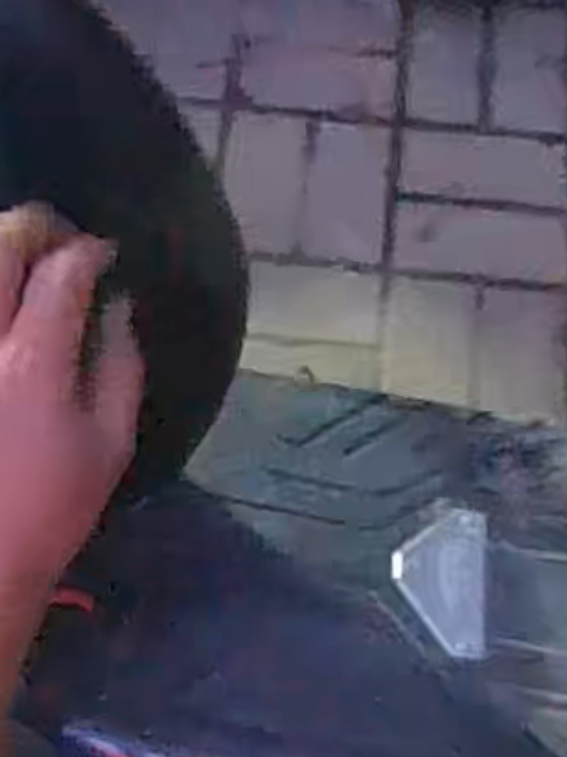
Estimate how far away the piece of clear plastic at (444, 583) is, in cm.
70.0
